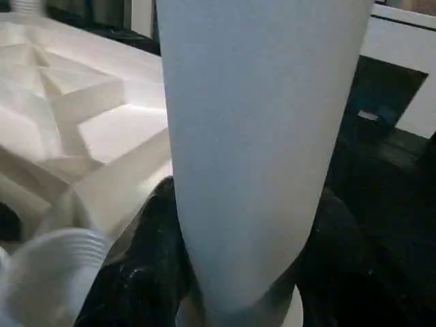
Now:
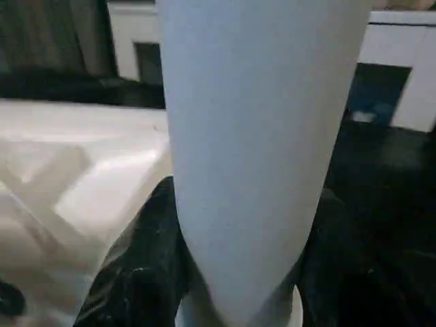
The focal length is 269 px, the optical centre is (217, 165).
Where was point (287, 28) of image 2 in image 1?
out of view
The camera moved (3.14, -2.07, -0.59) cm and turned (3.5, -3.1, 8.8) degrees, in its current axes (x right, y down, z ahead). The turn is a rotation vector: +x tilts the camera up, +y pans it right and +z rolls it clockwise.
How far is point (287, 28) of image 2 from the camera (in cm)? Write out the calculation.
Same point in image 1: out of view, so can't triangulate
Depth ≈ 4.1 cm
